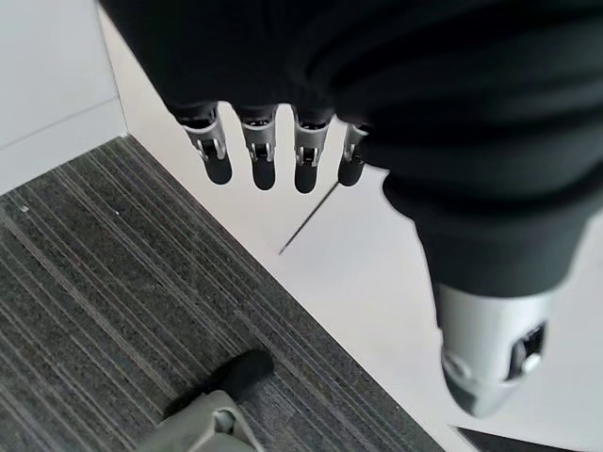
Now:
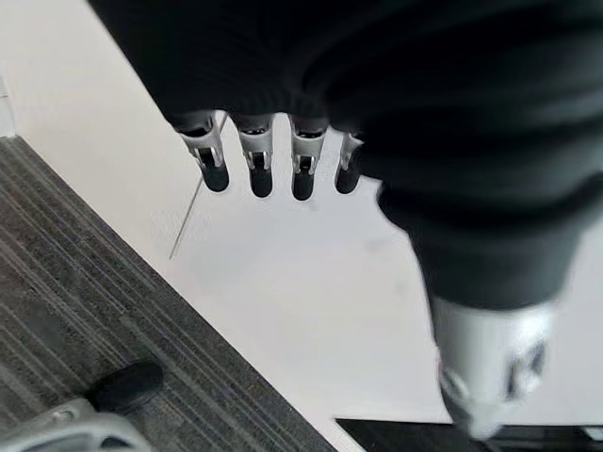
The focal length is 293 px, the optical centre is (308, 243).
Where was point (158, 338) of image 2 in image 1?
[267, 330]
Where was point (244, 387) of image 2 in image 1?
[349, 381]
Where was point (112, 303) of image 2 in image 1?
[226, 296]
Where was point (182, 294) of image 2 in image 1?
[285, 286]
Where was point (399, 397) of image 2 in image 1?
[562, 428]
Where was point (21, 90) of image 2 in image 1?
[135, 92]
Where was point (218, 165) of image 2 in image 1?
on the gripper
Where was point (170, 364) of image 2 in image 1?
[278, 355]
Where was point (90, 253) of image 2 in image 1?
[204, 248]
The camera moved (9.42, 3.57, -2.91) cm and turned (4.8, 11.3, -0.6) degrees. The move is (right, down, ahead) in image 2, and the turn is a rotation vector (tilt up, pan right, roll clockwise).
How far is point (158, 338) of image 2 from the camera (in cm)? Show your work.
In image 1: (267, 330)
Lens distortion: small
Corrected for the turn = (267, 330) rotated by (-4.8, -11.3, 0.6) degrees = (202, 362)
Parallax in x = 202 - 158 = 44 px
Pixels from centre = 202 - 308 = -106 px
Depth = (focal length * move right - pixels from centre * move ahead) / parallax = (293 * 9.42 - (-106) * (-2.91)) / 44 = (2760.06 - 308.46) / 44 = 2451.6 / 44 = 55.7 cm
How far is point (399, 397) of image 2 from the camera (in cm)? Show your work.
In image 1: (562, 428)
Lens distortion: small
Corrected for the turn = (562, 428) rotated by (-4.8, -11.3, 0.6) degrees = (483, 438)
Parallax in x = 483 - 399 = 84 px
Pixels from centre = 483 - 308 = 175 px
Depth = (focal length * move right - pixels from centre * move ahead) / parallax = (293 * 9.42 - 175 * (-2.91)) / 84 = (2760.06 - (-509.25)) / 84 = 3269.31 / 84 = 38.9 cm
